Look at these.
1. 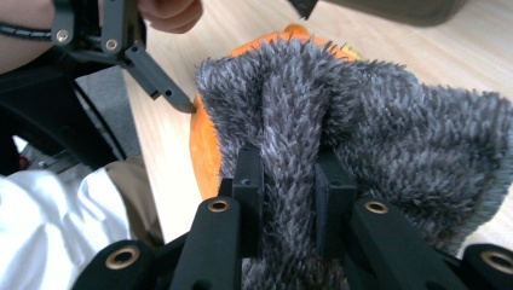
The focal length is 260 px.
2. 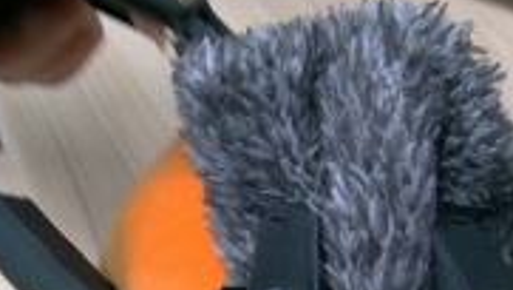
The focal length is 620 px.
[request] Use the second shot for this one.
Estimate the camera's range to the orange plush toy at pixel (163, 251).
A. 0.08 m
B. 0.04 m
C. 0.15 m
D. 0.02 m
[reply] C
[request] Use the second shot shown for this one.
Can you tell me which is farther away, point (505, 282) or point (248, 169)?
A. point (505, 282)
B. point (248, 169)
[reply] B
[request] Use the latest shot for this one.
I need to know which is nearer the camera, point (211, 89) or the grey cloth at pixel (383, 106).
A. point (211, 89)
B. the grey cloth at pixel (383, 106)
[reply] B
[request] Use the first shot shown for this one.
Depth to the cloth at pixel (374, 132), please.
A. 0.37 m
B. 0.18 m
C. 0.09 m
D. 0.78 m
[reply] C
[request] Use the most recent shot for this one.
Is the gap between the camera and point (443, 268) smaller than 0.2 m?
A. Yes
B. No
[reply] A
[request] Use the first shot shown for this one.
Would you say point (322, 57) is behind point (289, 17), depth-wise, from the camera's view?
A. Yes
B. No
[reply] B
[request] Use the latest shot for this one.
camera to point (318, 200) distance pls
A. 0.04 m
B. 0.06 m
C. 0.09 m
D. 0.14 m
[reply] C
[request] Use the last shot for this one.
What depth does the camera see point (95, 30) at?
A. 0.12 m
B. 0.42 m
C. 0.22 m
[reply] C
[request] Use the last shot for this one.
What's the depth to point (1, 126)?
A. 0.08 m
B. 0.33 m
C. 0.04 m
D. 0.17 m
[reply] B
